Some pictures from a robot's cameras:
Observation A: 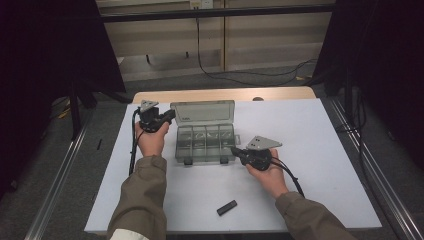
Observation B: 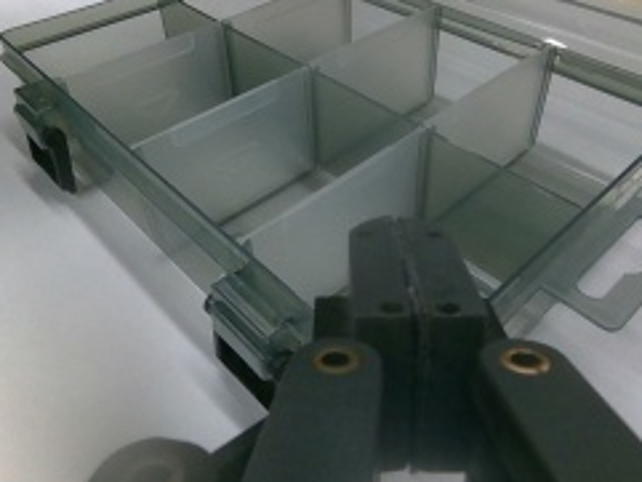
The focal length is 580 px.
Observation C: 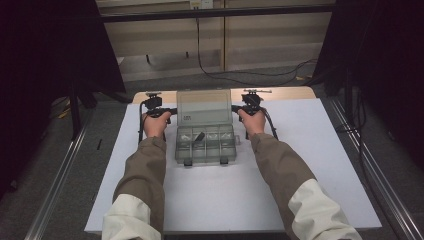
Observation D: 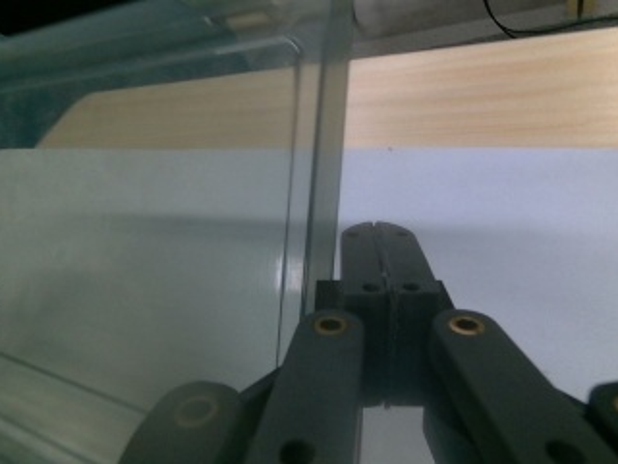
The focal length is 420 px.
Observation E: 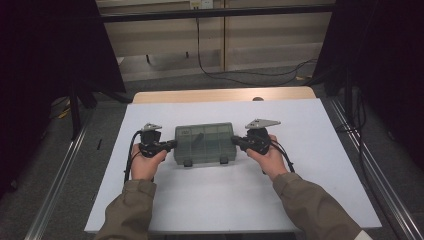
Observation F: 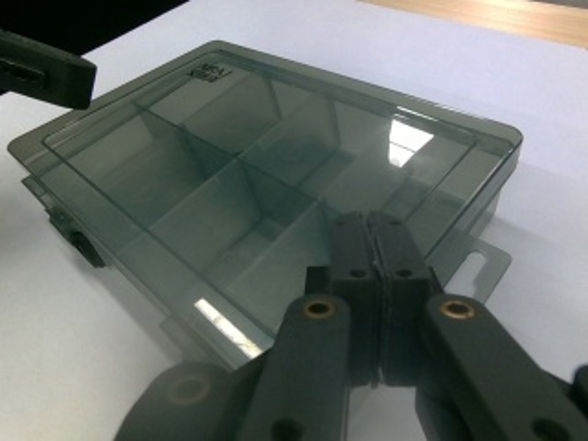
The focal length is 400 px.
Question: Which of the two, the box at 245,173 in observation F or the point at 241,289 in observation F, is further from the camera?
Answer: The box at 245,173 in observation F is the more distant one.

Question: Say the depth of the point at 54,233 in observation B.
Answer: 19.4 cm from the camera.

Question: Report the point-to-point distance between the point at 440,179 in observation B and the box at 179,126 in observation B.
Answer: Just about 7.4 cm.

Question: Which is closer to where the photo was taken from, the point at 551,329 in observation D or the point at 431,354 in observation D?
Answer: Closer: the point at 431,354 in observation D

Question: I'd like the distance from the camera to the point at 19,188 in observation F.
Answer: The camera is 28.0 cm from the point at 19,188 in observation F.

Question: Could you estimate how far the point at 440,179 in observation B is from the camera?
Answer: 16.0 cm.

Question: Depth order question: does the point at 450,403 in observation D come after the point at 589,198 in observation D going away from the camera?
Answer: No

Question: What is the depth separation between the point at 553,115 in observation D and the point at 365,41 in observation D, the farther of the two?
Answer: The point at 365,41 in observation D sits 136.8 cm further back.

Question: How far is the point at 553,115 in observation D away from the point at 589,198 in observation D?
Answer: Somewhere around 7.1 cm.

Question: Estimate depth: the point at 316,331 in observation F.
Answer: It's about 6.3 cm away.

